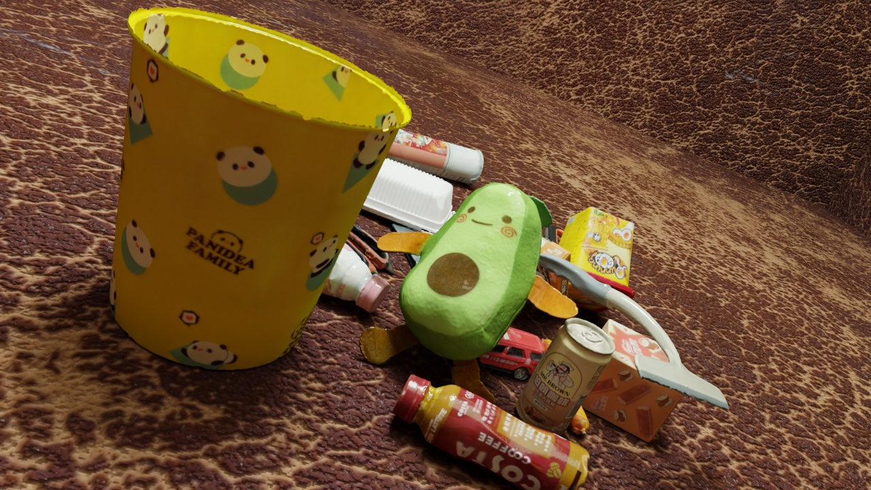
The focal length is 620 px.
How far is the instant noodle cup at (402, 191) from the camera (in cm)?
97.5
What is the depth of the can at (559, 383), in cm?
63.8
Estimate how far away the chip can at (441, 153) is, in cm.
118.1
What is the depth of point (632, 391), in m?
0.694
